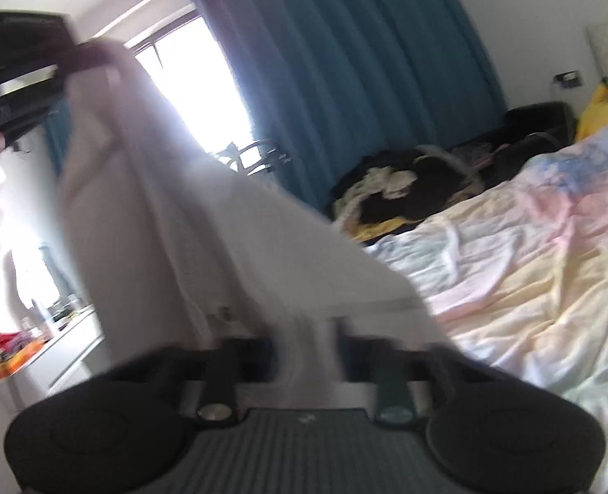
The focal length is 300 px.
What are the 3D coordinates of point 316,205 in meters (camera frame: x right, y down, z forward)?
(0.074, -0.237, 1.743)

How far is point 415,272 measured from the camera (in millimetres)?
628

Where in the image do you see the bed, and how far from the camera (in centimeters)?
(518, 274), 43.4 centimeters

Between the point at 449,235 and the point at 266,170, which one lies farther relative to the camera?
the point at 266,170

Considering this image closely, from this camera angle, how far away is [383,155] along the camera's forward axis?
168.6 cm

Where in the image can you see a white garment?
[156,216]

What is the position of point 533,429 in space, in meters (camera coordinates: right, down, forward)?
(0.046, 0.037, 0.040)

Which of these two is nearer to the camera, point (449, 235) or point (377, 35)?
point (449, 235)

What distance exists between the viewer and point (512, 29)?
1.13m

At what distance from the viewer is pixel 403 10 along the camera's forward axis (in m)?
1.43

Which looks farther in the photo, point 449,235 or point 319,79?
point 319,79

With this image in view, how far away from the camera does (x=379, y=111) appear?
5.334 feet

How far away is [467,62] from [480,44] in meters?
0.20

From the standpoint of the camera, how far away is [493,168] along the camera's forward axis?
1.40m

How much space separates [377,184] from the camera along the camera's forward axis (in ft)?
4.90

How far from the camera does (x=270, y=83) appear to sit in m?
1.56

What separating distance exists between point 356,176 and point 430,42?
40.65 inches

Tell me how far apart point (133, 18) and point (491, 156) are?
8.384 feet

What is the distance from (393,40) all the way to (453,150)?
30.13 inches
